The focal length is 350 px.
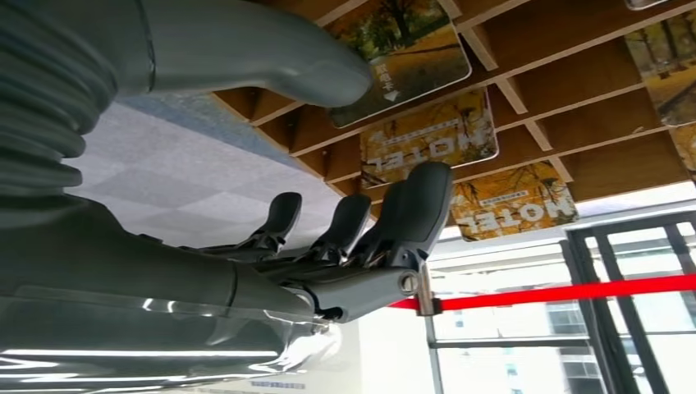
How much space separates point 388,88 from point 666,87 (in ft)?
0.337

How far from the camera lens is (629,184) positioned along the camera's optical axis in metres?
0.161

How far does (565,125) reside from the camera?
15.8 cm

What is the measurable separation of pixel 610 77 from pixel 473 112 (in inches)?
2.10

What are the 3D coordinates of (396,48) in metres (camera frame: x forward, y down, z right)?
(0.130, -0.057, 0.018)

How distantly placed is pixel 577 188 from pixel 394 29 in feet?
0.388

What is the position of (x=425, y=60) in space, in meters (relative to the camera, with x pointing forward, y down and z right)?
(0.125, -0.050, 0.028)

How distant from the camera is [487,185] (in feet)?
0.614

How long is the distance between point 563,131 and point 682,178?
0.175 ft

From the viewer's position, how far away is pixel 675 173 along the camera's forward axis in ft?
0.506

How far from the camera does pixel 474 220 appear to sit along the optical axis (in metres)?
0.191

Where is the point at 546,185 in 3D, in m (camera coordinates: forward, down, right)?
(0.174, -0.008, 0.098)

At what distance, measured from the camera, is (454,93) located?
0.141m

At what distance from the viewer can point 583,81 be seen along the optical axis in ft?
0.459

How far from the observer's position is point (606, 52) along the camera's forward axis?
0.455 ft

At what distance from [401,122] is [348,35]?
0.138 ft

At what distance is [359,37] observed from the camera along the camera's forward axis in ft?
0.450

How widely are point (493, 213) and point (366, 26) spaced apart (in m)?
0.113
